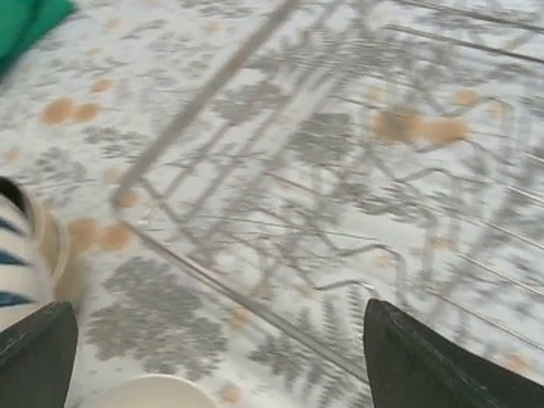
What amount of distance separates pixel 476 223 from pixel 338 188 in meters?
0.105

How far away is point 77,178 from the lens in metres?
0.563

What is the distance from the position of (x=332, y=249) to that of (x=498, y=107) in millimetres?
174

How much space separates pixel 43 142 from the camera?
1.996 ft

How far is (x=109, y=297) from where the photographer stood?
47.1cm

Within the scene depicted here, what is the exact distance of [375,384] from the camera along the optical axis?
0.141 metres

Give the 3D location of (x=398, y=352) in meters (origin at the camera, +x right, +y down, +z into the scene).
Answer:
(0.025, 0.030, 0.123)

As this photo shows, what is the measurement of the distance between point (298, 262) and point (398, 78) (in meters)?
0.193

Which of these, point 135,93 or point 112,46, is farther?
point 112,46

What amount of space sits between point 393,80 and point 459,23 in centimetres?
8.2

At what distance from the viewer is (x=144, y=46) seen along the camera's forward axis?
0.659m

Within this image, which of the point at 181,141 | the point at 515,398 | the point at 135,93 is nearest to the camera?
the point at 515,398

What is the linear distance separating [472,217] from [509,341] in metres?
0.094

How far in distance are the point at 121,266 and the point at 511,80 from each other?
34.7 centimetres

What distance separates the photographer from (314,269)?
439 mm

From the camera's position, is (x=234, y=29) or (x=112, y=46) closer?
(x=234, y=29)

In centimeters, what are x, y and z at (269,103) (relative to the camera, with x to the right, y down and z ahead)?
(-0.3, -9.1, 55.3)

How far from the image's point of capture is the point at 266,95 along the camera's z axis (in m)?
0.561

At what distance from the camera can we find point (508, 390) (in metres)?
0.091

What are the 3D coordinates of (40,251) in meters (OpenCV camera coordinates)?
(-0.158, 0.032, 0.396)

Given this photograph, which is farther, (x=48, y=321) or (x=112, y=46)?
(x=112, y=46)

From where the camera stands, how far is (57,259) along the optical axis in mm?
414

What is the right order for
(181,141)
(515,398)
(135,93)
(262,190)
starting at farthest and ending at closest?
1. (135,93)
2. (181,141)
3. (262,190)
4. (515,398)
